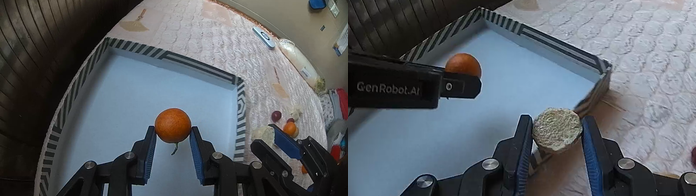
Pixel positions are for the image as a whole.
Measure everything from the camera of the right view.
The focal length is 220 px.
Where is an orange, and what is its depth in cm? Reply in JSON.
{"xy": [463, 65], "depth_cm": 17.8}
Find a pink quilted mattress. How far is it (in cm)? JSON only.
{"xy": [640, 35], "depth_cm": 30.0}
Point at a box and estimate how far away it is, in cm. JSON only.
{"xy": [561, 51], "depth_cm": 24.4}
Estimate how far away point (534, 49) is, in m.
0.277
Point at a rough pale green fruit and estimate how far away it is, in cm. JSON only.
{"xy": [558, 130], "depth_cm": 11.5}
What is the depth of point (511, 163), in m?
0.079
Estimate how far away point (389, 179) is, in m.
0.159
